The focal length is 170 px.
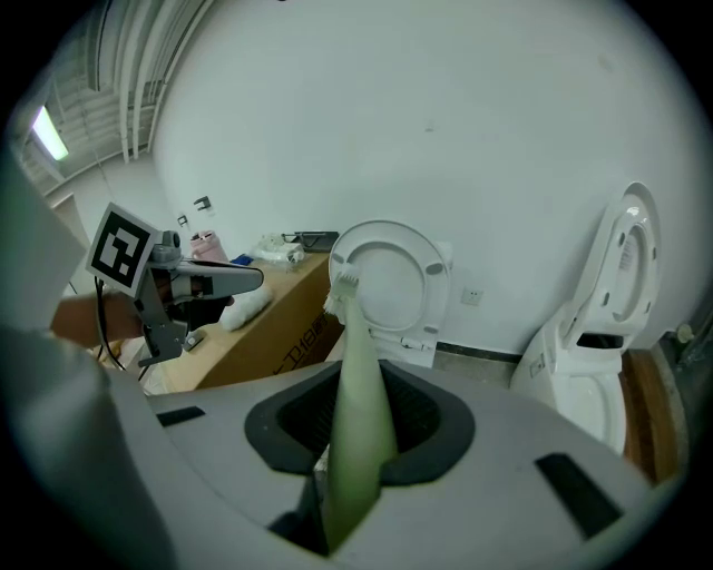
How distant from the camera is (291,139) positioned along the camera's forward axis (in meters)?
0.57

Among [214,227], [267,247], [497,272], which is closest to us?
[497,272]

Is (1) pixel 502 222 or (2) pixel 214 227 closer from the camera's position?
(1) pixel 502 222

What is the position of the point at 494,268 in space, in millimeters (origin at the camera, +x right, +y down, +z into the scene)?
(511, -46, 543)

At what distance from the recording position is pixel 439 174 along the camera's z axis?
456 millimetres

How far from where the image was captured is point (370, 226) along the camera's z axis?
1.353ft

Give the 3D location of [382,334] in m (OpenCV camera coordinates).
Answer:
(0.084, 0.201, 0.609)

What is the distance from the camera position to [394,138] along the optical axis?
0.44 meters

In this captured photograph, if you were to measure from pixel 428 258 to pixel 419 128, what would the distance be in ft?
1.37

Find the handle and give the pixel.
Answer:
[358,412]

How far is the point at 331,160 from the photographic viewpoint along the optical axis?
570mm

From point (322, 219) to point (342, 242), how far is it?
355 mm

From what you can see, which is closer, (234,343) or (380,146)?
(234,343)

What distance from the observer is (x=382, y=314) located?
553 millimetres

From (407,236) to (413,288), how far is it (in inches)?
5.94

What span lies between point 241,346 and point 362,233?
1.477 ft

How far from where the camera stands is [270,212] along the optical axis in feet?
2.84

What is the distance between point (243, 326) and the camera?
41.3 cm
